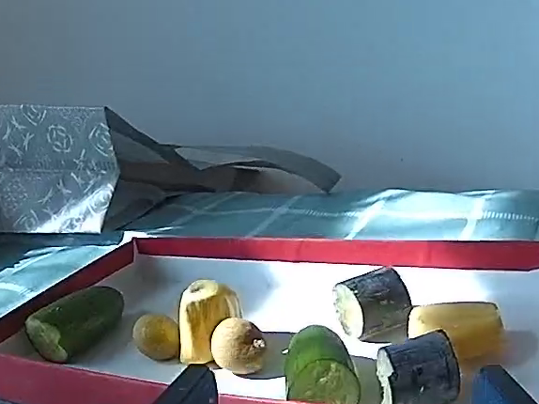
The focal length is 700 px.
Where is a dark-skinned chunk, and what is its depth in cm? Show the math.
Position in the image: (374, 303)
Endpoints: (339, 320), (409, 297)
Size in the image = sqrt((409 - 339)^2 + (320 - 297)^2) = 74 px
Actual size: about 4.2 cm
Depth = focal length * actual size / size in the image = 700 * 4.2 / 74 = 39.7 cm
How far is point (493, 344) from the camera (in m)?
0.349
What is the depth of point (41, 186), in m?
0.630
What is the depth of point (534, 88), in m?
0.755
